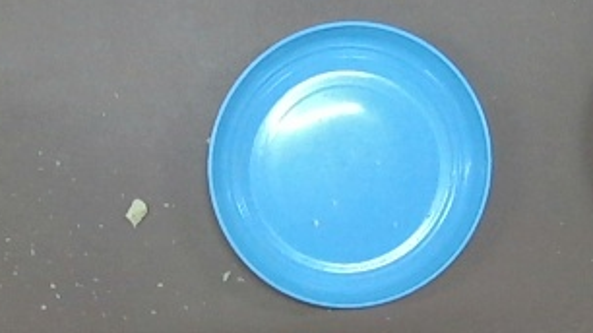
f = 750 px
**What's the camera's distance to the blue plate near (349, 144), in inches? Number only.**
21.2

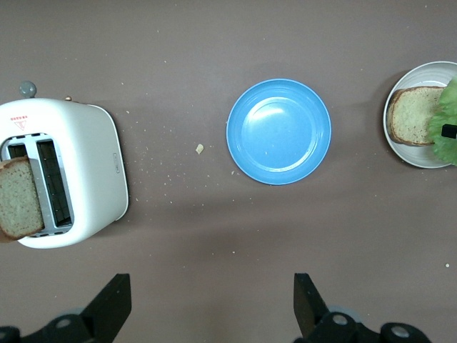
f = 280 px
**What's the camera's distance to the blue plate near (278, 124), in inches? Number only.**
21.1

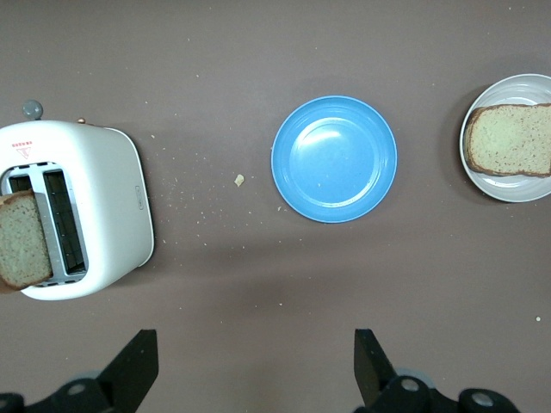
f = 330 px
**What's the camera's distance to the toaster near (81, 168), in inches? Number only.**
15.5

